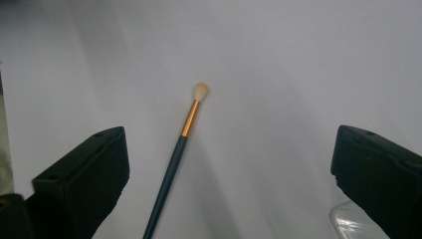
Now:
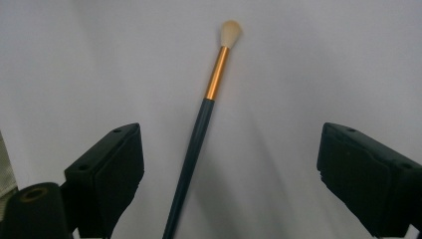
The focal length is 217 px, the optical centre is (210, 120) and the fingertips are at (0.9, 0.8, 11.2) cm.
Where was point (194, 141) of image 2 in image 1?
[171, 165]
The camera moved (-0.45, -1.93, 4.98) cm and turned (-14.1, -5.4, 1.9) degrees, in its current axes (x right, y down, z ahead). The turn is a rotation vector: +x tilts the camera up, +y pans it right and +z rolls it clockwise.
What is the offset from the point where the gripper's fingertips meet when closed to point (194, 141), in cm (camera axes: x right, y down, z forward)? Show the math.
In image 1: (171, 165)
Lens distortion: small
Without the rotation = (171, 165) rotated by (14.1, 5.4, -1.9) degrees = (193, 112)
Shift in y = 112 - 141 = -29 px
Pixels from centre = 112 - 120 = -8 px
Depth = (focal length × move down - pixels from centre × move ahead) / shift = (217 × (-1.93) - (-8) × 4.98) / (-29) = (-418.81 - (-39.84)) / (-29) = -378.97 / (-29) = 13.1 cm
Right of the camera = (x - centre x) × depth / focal length = (194 - 210) × 13.1 / 217 = -1.0 cm
Down from the camera = (y - centre y) × depth / focal length = (141 - 120) × 13.1 / 217 = 1.3 cm
From the fingertips = (right, down, depth) - fingertips = (-1.0, 1.3, 13.1) - (0.9, 0.8, 11.2) = (-1.9, 0.5, 1.9) cm
Is that point where the fingertips would close? no
